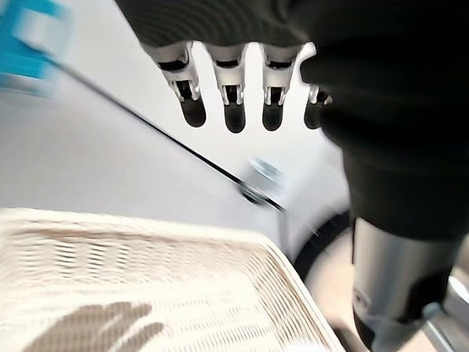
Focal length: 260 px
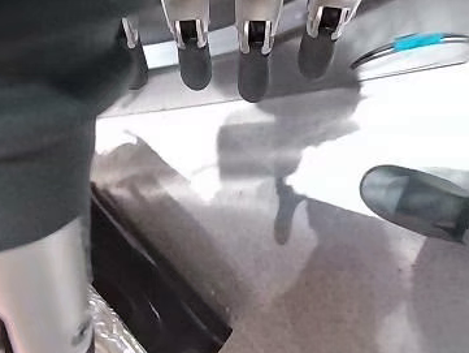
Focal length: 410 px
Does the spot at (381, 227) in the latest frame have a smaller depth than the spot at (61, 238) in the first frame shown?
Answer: no
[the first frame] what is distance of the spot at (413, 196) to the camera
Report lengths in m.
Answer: 0.061 meters
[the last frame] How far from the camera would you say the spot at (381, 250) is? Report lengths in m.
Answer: 0.532 meters
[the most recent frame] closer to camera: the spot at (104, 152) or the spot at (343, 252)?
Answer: the spot at (343, 252)
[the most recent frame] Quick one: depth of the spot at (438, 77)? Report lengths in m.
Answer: 0.515 meters
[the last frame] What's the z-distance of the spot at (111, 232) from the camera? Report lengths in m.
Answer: 0.576 meters
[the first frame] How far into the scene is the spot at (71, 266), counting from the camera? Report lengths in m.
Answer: 0.263 meters
